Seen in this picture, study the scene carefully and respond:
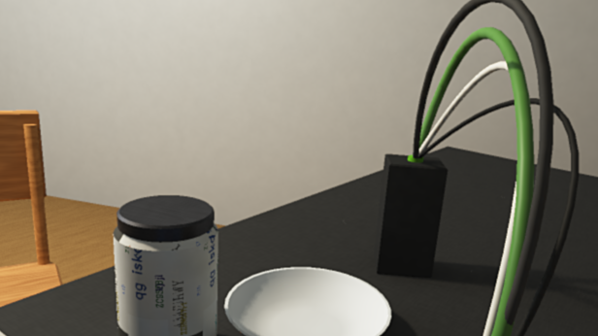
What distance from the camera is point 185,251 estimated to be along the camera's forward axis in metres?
0.447

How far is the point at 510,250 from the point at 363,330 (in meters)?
0.239

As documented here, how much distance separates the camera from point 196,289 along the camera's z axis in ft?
1.518

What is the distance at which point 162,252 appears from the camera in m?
0.440

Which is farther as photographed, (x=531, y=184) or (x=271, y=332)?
(x=271, y=332)

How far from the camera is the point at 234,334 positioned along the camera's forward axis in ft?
1.806

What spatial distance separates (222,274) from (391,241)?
0.221 metres

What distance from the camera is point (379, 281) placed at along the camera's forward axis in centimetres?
68.3

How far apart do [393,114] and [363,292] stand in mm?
1997

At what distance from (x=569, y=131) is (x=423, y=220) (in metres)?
0.303

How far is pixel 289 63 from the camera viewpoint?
2.612m

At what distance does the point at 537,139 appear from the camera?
7.736 ft

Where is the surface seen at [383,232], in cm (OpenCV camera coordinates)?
(11.1, 8.4, 68.5)

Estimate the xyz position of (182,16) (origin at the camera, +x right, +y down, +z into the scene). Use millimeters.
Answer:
(-573, -742, 2717)

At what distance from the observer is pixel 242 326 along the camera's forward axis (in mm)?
534
